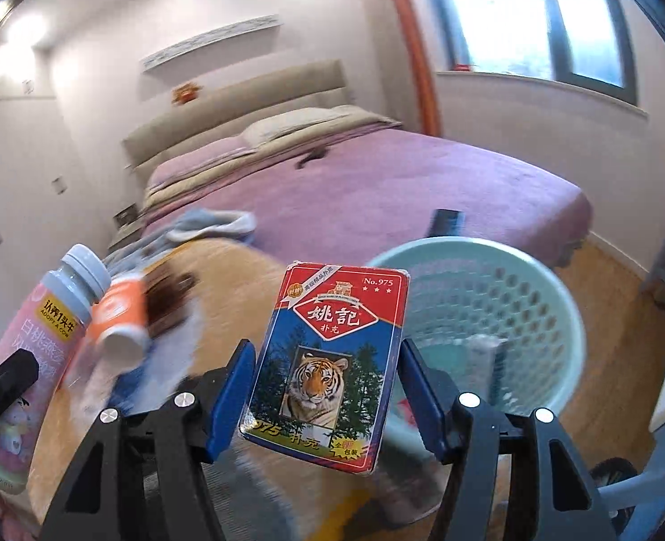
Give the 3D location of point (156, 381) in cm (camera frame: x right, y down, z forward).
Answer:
(-18.8, 11.8, 23.5)

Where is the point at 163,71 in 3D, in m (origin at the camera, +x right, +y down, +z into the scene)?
(-1.325, -1.595, 1.445)

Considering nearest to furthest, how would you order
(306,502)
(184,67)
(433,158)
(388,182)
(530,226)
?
(306,502) < (530,226) < (388,182) < (433,158) < (184,67)

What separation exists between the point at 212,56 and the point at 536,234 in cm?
241.6

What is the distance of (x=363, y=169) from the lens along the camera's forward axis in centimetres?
110.2

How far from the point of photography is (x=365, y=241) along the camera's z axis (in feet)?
2.22

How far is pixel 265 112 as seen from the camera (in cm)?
183.8

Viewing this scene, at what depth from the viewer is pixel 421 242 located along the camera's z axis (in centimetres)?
34.1

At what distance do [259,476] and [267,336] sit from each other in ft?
0.42

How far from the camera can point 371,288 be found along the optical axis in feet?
0.39

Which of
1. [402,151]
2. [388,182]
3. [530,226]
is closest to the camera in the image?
[530,226]

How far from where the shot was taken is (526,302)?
28.0 centimetres

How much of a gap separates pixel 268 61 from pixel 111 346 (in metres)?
2.43

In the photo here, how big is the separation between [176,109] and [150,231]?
3.591 feet

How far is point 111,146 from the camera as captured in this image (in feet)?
5.08

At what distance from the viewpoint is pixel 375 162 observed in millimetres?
1142

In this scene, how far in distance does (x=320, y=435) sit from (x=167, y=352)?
253 millimetres

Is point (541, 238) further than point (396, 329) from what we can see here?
Yes

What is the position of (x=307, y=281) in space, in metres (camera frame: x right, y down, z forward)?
(-0.011, 0.005, 0.126)

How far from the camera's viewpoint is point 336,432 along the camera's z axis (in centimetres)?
9.0

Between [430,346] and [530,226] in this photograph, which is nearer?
[430,346]

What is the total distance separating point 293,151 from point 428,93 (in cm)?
125.8

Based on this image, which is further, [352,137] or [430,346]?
[352,137]
